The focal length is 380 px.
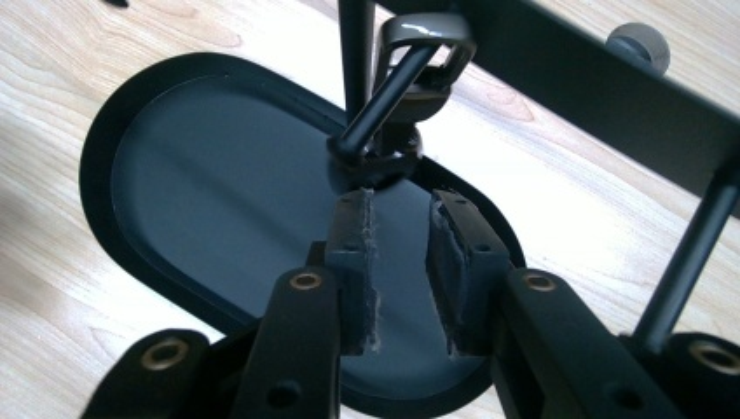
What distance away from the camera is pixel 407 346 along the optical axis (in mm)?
252

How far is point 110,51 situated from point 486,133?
0.277m

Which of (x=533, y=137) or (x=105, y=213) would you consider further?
(x=533, y=137)

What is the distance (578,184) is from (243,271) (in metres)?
0.243

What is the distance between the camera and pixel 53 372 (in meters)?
0.245

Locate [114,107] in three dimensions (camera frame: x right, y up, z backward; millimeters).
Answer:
(-164, 65, -241)

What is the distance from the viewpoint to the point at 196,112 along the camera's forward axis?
0.265 m

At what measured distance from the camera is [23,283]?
0.251m

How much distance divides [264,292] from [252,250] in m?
0.029

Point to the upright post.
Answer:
(355, 53)

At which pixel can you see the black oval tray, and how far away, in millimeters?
(95,175), 245 millimeters

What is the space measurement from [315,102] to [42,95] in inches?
7.59

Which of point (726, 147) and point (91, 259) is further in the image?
point (91, 259)

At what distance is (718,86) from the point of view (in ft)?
0.936

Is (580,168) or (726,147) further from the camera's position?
(580,168)

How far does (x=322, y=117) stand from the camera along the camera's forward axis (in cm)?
26.5

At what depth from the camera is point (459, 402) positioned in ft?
0.790

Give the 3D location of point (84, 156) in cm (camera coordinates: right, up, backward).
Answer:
(-17.7, 3.3, -23.4)

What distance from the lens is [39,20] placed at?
0.272m

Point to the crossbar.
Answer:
[568,79]

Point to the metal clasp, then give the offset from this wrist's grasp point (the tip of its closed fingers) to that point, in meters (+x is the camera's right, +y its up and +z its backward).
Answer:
(384, 96), offset (-0.006, 0.031, 0.031)
